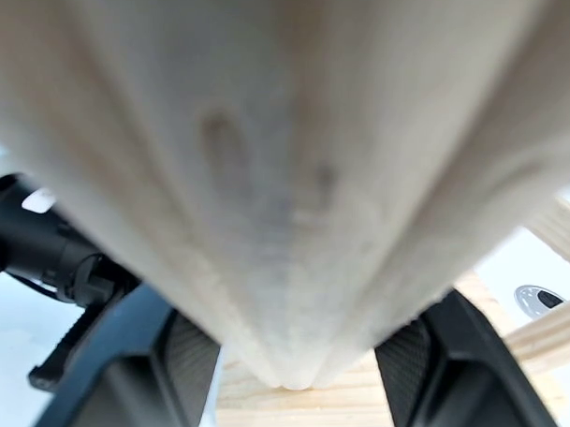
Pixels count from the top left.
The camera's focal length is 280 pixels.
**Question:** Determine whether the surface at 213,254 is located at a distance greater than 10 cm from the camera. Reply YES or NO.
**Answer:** NO

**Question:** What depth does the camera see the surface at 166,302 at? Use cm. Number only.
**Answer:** 6.1

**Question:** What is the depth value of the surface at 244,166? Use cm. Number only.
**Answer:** 4.3

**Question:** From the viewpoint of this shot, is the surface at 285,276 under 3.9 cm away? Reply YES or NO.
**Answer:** NO

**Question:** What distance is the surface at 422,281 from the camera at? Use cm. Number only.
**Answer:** 5.5

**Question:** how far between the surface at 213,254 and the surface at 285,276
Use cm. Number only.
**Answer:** 1.5

